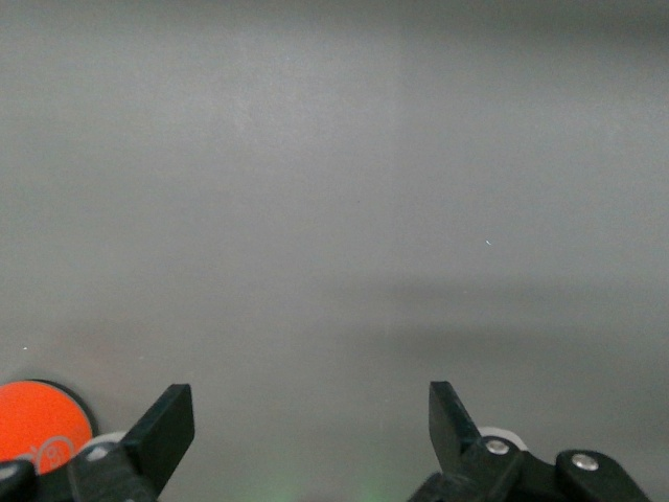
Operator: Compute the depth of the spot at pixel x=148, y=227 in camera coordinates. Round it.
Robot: ~0.58 m
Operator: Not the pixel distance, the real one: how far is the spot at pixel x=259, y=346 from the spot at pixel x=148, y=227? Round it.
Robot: ~0.24 m
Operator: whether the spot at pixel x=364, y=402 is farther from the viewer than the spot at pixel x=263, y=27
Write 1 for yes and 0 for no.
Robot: 1
